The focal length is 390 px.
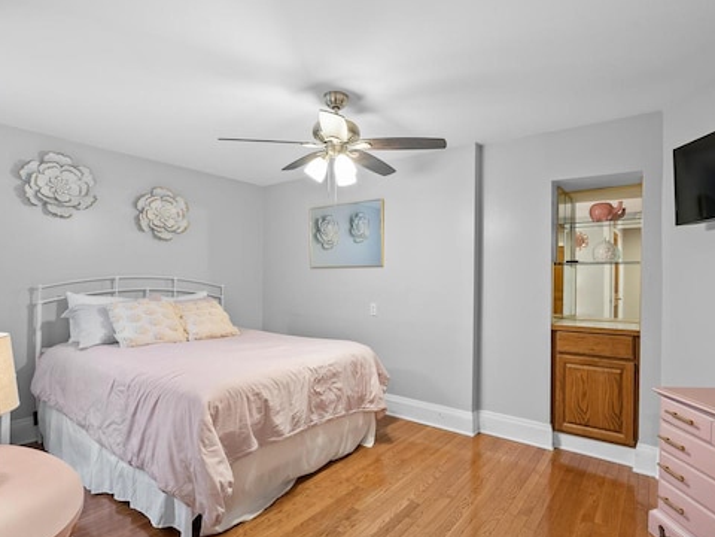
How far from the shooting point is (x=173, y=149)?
145 inches

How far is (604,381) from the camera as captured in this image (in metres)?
2.65

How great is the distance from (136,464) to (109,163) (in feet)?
8.88

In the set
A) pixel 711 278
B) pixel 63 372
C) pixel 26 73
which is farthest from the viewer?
pixel 63 372

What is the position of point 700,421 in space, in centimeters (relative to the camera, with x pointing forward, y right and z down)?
(164, 159, 71)

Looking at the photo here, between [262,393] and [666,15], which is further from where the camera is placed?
[262,393]

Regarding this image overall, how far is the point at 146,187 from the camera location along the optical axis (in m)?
3.99

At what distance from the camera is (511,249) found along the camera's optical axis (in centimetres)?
310

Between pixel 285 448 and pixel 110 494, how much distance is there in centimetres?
107

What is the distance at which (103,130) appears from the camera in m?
3.25

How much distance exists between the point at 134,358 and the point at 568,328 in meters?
3.00

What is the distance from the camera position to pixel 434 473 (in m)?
2.58

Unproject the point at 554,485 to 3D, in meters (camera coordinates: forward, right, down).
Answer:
(2.35, 1.26, 1.38)

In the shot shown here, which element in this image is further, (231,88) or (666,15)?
(231,88)

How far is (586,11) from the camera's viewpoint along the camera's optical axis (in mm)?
1578

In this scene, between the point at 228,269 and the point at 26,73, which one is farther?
the point at 228,269

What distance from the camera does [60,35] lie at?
6.61ft

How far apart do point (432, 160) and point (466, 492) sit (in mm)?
2627

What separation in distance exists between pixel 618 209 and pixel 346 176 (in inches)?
87.5

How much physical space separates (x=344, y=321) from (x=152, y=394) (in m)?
2.20

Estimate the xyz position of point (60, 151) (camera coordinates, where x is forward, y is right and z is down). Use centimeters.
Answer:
(348, -237, -94)

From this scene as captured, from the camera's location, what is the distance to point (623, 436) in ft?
8.38

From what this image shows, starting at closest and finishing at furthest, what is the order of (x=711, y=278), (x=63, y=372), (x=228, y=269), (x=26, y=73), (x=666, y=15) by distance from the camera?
(x=666, y=15) < (x=711, y=278) < (x=26, y=73) < (x=63, y=372) < (x=228, y=269)
